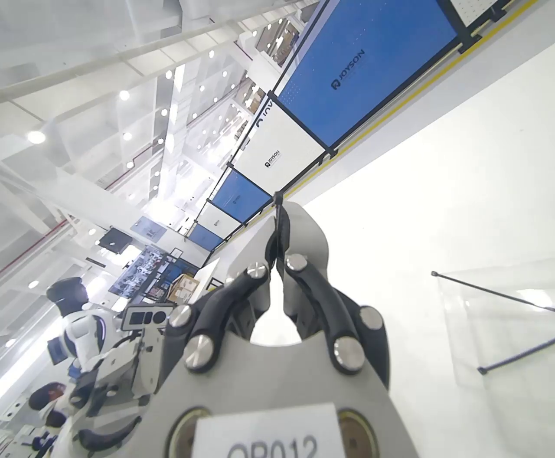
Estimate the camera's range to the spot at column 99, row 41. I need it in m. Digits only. 4.620
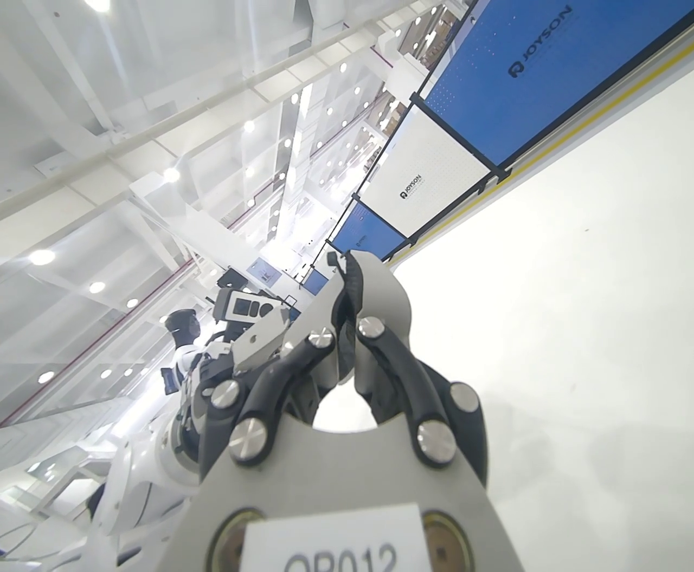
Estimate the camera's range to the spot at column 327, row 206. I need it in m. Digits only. 7.851
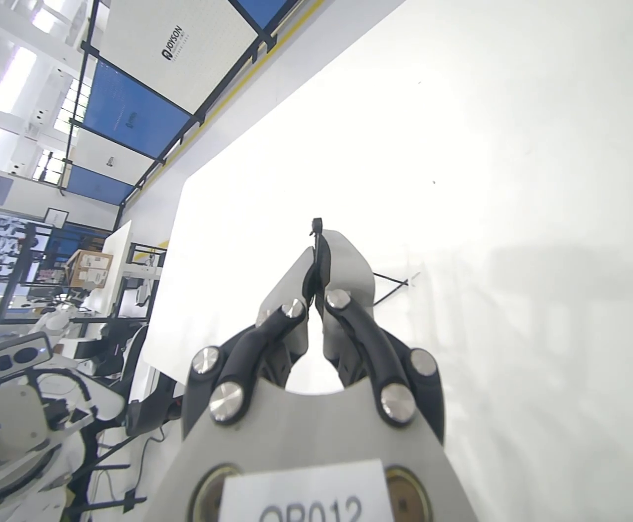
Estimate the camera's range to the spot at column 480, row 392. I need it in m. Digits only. 0.167
